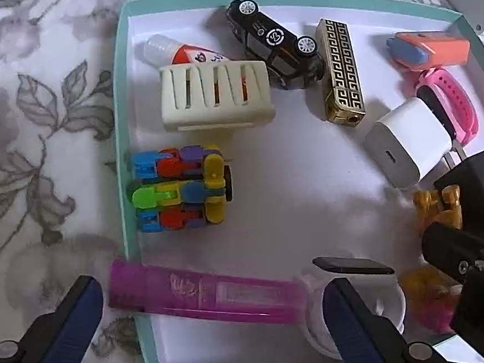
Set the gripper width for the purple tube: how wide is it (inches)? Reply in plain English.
In reality, the purple tube is 0.7 inches wide.
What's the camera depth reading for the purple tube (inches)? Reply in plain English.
The distance from the camera to the purple tube is 4.9 inches.
